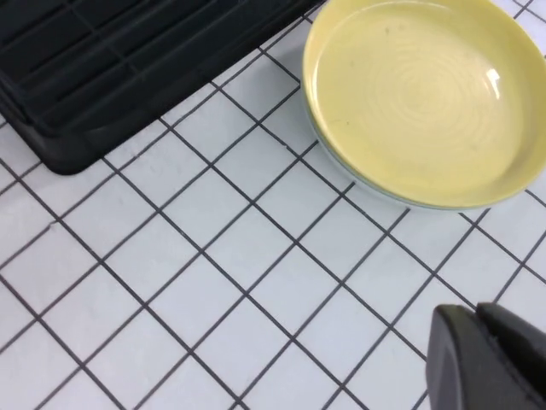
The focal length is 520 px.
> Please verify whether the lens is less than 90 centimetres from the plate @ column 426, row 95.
yes
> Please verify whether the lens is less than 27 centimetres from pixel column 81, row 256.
no
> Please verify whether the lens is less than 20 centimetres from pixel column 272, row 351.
no
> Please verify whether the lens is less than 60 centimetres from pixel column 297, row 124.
yes
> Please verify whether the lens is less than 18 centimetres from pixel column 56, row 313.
no
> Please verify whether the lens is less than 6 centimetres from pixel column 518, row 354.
no
